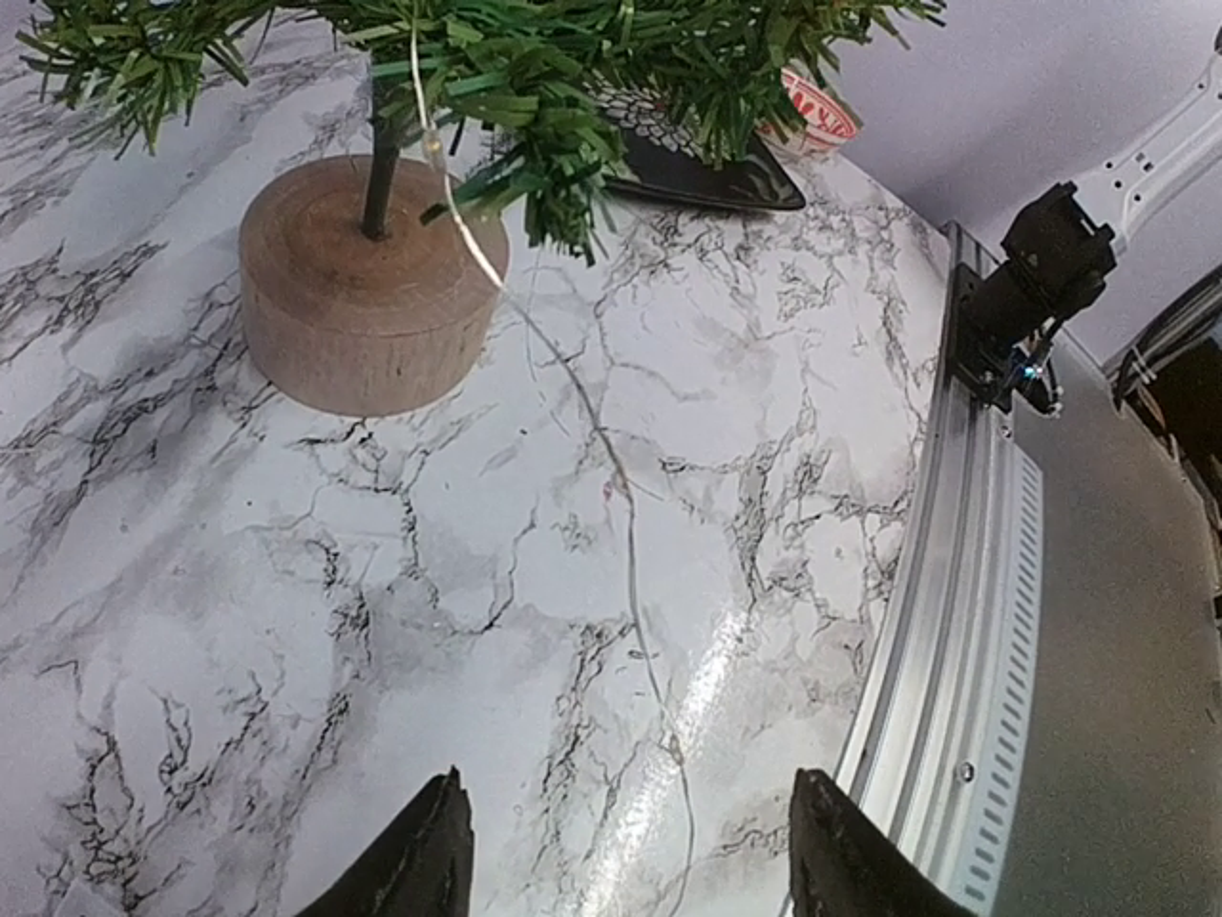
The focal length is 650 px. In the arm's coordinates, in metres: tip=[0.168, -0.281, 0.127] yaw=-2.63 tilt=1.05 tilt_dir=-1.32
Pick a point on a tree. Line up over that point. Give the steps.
Tree: at (506, 65)
Going straight down, the gripper lands at: (483, 817)
Error right in the picture ~ -0.043 m (measured parallel to the ground, though from here the point appears right of the landing spot)
Error up in the picture ~ 0.094 m
Picture right, in the arm's axes = (cos(yaw), sin(yaw)) = (cos(-2.63), sin(-2.63)) = (-0.872, -0.490)
Picture up, in the arm's axes = (-sin(yaw), cos(yaw)) = (0.490, -0.872)
Move = error right * picture right + error up * picture up = -0.043 * (-0.872, -0.490) + 0.094 * (0.490, -0.872) = (0.084, -0.061) m
Goal = tip + move = (0.168, -0.281) + (0.084, -0.061) = (0.252, -0.342) m
Length of the move = sqrt(0.084**2 + (-0.061)**2) = 0.104 m
Lined up before moving (within 0.02 m)? 0.104 >= 0.02, so no
